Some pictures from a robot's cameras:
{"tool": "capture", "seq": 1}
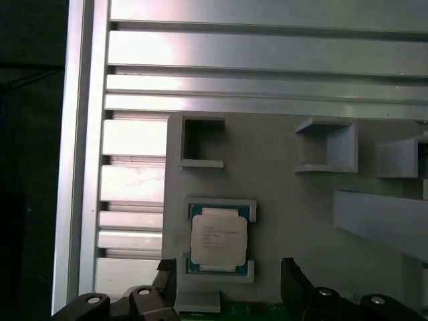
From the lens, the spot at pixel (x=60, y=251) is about 227 millimeters away.
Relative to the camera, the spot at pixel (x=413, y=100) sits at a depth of 232 millimeters.
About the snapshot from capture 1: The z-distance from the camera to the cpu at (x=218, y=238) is 206 millimeters.
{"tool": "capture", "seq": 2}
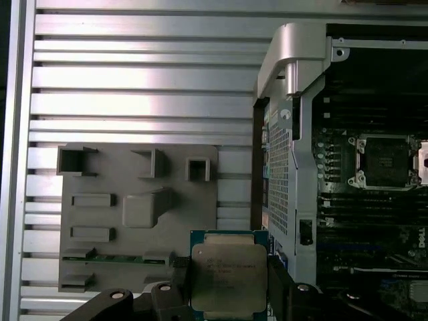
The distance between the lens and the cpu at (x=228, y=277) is 149 millimeters.
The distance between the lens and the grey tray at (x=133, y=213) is 232 millimeters.
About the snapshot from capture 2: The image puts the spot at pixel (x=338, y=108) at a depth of 357 millimeters.
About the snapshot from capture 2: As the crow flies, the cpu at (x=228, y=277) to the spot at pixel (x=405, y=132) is 342 millimeters.
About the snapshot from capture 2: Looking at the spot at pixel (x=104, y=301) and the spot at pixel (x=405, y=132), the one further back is the spot at pixel (x=405, y=132).
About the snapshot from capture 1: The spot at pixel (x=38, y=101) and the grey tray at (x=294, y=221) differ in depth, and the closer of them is the grey tray at (x=294, y=221).
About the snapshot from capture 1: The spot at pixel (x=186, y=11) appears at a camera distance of 236 millimeters.
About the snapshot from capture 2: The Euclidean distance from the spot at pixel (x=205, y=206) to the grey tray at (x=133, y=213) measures 153 millimeters.
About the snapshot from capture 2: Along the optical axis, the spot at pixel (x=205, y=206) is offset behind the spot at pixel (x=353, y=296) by 267 millimeters.
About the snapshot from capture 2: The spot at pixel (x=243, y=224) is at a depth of 376 millimeters.
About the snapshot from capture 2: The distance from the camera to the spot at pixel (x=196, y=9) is 391 millimeters.
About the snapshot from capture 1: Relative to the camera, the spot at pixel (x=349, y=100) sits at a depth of 233 millimeters.
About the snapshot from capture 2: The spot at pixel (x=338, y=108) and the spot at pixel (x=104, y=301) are 357 millimeters apart.
